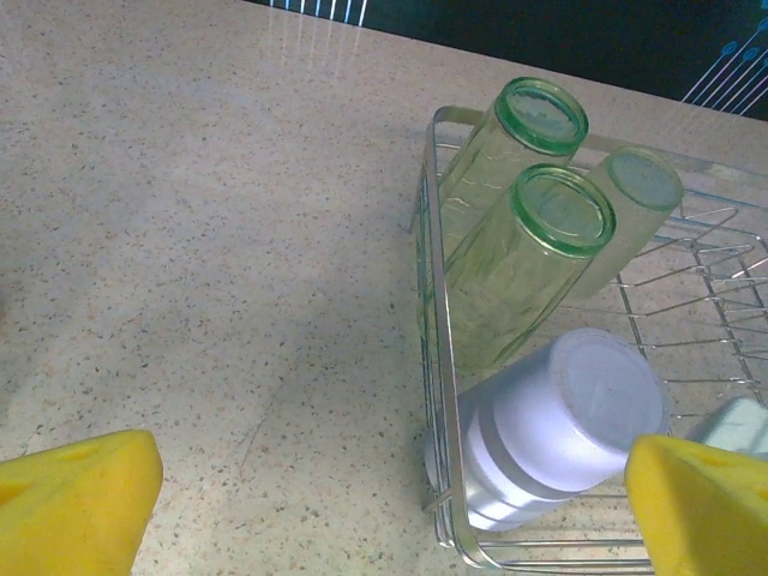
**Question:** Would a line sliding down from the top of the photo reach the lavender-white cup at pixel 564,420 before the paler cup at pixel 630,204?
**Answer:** No

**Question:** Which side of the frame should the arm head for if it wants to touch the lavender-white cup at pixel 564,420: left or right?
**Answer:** Right

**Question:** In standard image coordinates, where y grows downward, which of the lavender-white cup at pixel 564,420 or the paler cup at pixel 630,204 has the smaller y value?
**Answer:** The paler cup

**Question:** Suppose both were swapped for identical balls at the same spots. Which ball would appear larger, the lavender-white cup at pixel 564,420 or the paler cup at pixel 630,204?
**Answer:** The lavender-white cup

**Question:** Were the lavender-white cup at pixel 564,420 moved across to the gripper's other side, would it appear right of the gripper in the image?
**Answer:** No

